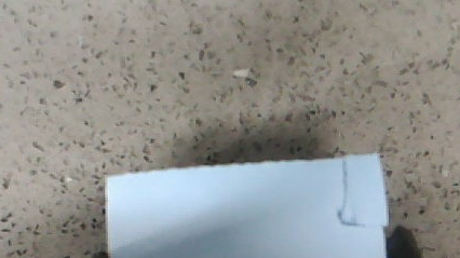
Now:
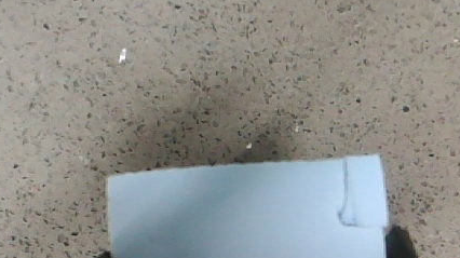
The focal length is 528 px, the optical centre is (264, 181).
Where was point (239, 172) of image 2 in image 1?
moved
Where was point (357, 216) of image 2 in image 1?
moved
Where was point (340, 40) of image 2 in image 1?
out of view
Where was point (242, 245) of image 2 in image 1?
moved
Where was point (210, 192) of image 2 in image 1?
moved
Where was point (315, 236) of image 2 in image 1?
moved
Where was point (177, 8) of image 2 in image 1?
out of view
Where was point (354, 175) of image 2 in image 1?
moved
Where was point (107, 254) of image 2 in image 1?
on the gripper
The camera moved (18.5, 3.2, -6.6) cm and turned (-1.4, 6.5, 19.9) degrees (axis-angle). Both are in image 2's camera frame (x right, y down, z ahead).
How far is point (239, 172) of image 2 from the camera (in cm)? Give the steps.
Same point in image 1: it moved, so can't triangulate
Depth ≈ 11.3 cm
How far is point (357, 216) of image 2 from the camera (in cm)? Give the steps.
Same point in image 1: it moved, so can't triangulate
Depth ≈ 11.3 cm
